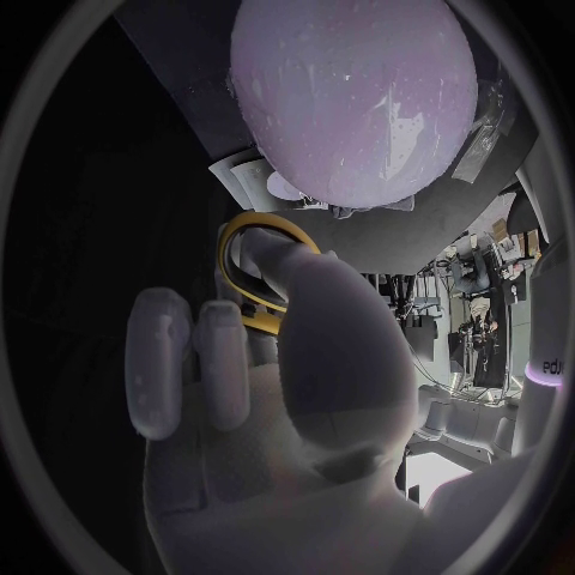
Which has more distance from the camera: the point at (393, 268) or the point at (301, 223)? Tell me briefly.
It would be the point at (393, 268).
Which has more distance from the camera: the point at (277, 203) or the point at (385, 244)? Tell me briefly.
It would be the point at (385, 244).
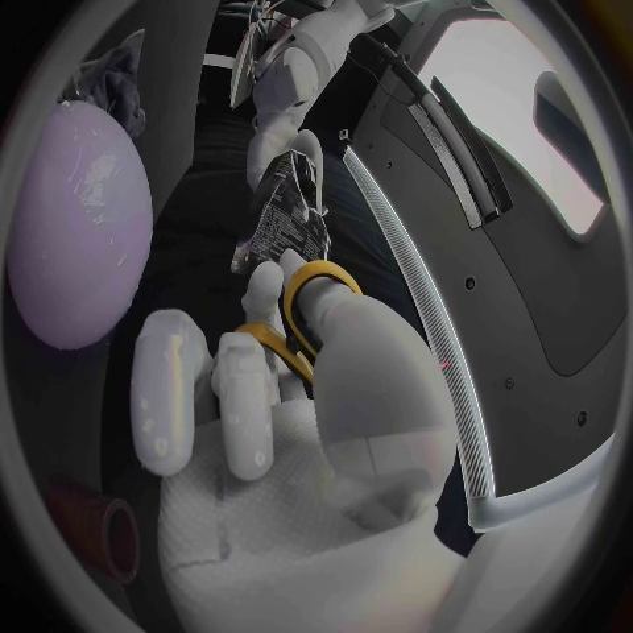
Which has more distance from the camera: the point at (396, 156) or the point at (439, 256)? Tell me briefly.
It would be the point at (396, 156).
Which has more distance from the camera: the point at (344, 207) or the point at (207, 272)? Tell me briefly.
It would be the point at (344, 207).
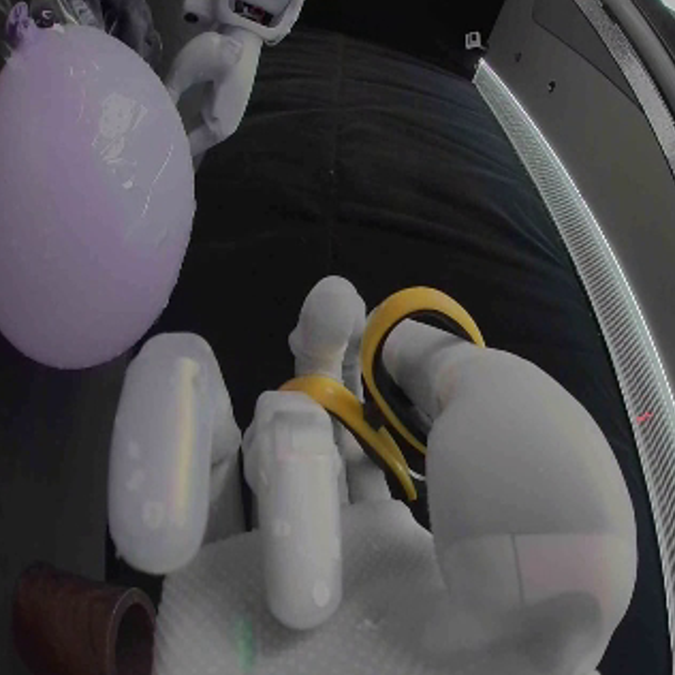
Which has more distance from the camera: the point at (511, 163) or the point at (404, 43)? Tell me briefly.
It would be the point at (404, 43).
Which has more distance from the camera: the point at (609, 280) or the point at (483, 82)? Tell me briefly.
It would be the point at (483, 82).
